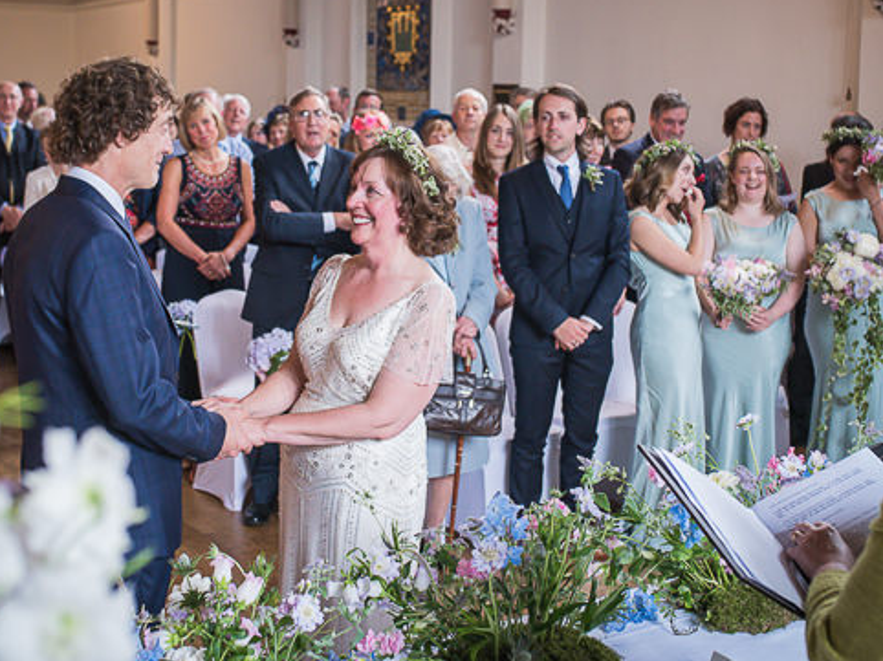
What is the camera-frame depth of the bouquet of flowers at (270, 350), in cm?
440.2
